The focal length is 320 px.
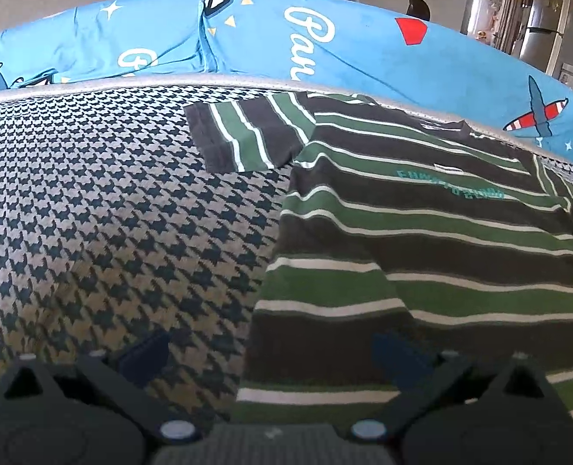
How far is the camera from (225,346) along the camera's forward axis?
0.17 meters

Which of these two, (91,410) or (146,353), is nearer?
(91,410)

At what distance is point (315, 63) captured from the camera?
1.571 ft

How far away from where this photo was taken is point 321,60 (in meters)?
0.48

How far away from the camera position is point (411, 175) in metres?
0.32

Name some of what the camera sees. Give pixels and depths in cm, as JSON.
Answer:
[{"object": "blue cushion", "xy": [309, 41], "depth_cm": 46.3}, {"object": "checked bed cover", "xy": [92, 219], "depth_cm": 23.3}]

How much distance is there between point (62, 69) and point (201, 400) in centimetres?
65.2

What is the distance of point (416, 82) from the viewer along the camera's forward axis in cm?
48.0

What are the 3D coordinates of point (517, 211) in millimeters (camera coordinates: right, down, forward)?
(262, -29, 300)

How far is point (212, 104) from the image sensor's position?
15.63 inches

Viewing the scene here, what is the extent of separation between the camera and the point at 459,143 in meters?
0.40

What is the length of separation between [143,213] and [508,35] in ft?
15.06

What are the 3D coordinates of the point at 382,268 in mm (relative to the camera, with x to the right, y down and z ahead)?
(65, 23, 210)

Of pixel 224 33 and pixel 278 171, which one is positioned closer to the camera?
pixel 278 171

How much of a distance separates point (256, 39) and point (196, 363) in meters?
0.49

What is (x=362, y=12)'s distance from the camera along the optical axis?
44.0 cm

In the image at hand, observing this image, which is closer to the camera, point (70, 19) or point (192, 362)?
point (192, 362)

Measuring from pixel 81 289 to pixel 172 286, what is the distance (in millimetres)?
63
